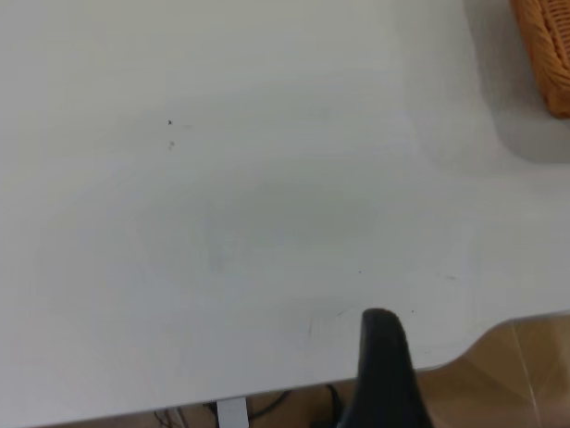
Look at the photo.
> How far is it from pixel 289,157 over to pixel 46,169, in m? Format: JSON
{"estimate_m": 0.198}
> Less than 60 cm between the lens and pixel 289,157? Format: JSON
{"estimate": true}
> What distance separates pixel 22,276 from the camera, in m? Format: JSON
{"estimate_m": 0.431}
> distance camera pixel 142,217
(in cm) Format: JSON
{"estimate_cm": 44.7}
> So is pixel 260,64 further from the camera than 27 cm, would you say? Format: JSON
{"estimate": true}
